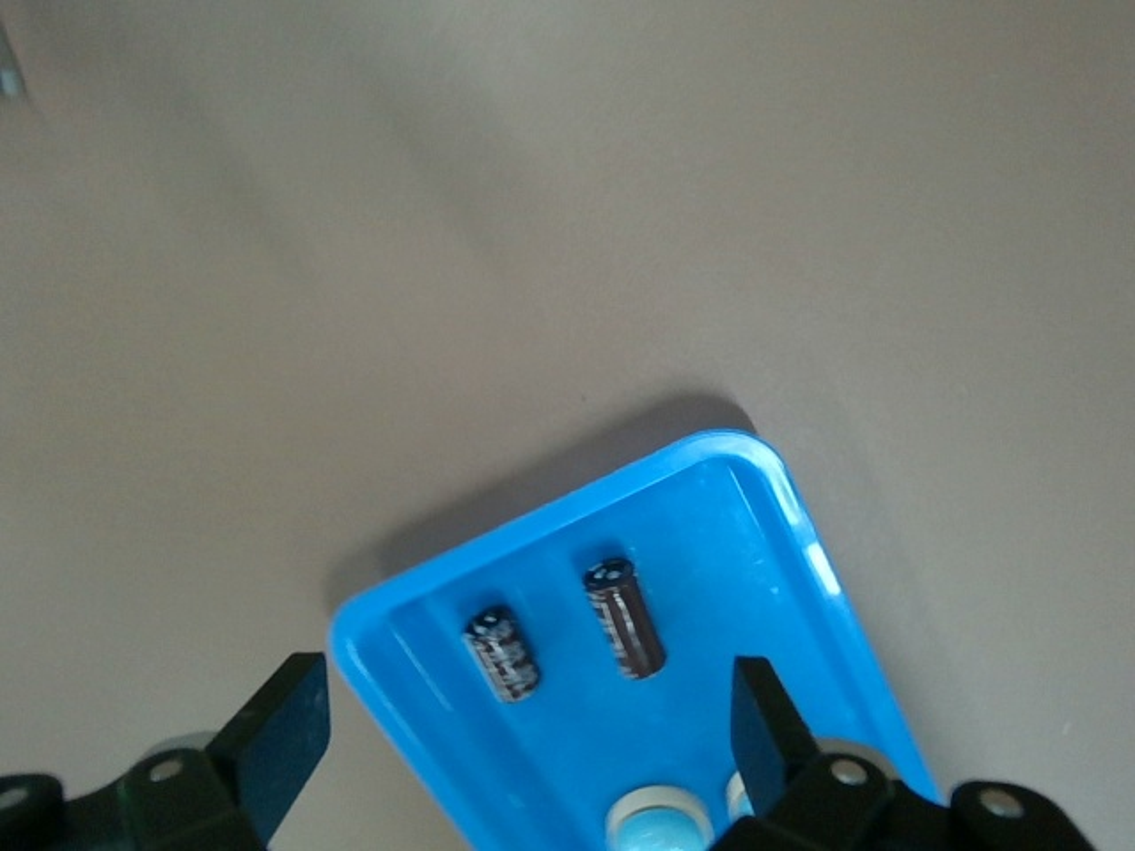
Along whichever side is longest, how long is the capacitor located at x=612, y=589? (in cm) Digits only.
6.7
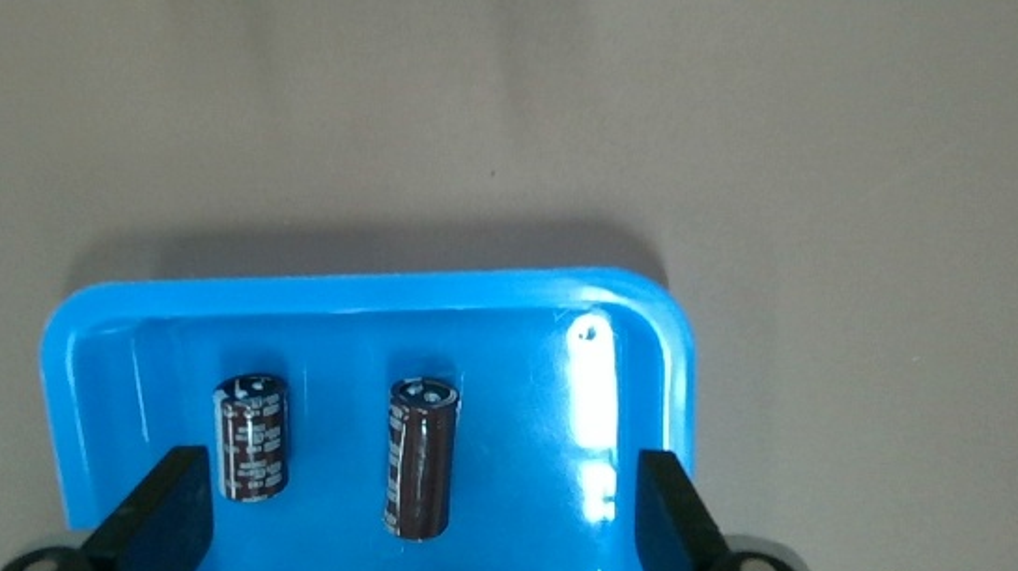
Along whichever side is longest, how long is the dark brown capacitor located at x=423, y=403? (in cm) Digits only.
6.5
